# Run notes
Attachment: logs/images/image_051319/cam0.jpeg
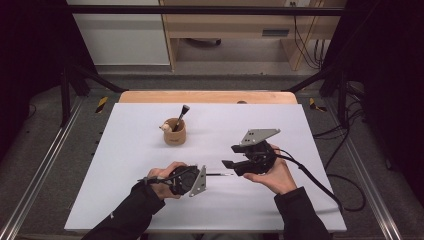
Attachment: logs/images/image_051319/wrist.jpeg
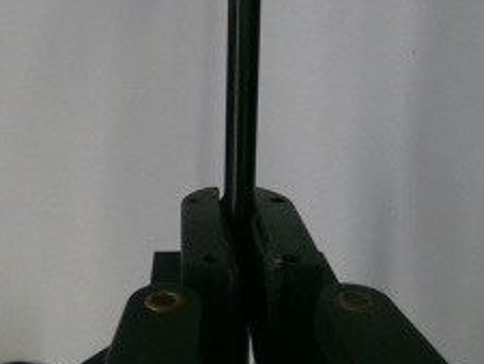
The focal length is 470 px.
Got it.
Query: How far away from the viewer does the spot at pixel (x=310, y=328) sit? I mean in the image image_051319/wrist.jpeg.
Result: 7.8cm
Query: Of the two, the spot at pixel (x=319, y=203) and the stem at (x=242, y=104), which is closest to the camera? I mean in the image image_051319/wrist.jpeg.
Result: the stem at (x=242, y=104)
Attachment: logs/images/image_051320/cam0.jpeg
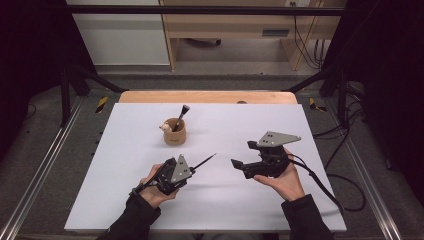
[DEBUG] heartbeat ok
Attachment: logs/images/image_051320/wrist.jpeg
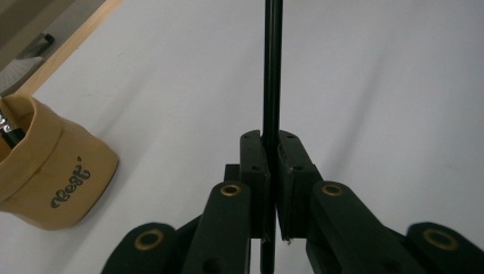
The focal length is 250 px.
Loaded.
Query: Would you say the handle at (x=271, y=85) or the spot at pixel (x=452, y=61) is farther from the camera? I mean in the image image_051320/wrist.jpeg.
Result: the spot at pixel (x=452, y=61)
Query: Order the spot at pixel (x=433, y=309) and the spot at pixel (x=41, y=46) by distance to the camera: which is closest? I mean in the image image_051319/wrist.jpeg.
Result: the spot at pixel (x=433, y=309)
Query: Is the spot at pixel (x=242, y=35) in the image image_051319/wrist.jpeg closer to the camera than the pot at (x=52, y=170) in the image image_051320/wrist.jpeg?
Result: yes
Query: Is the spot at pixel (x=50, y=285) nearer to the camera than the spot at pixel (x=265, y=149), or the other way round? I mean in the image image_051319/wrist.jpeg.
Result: the spot at pixel (x=265, y=149)
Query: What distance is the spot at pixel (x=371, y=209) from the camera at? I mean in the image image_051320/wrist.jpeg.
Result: 14.5cm
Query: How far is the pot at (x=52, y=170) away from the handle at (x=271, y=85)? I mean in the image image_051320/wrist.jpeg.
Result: 16.9cm
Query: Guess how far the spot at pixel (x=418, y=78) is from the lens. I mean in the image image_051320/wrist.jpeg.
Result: 17.3cm
